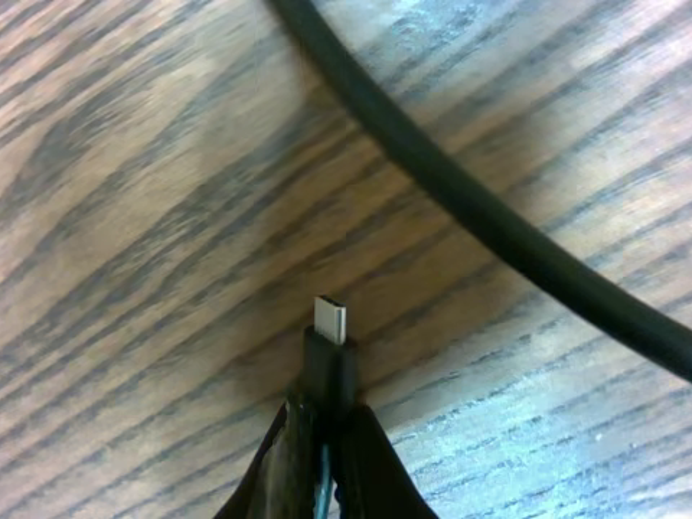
(1) pixel 490,387 further than 190 mm from cam
Answer yes or no.
Solution: No.
(2) For pixel 71,436 and pixel 369,176, whose distance to the camera is larger?
Solution: Pixel 71,436.
(3) How far from the camera would you say pixel 681,428 is?
Solution: 92 mm.
(4) What's the depth to pixel 420,362?
Solution: 93 mm.
(5) What distance is pixel 192,401 from the camera at?
Solution: 100 mm.
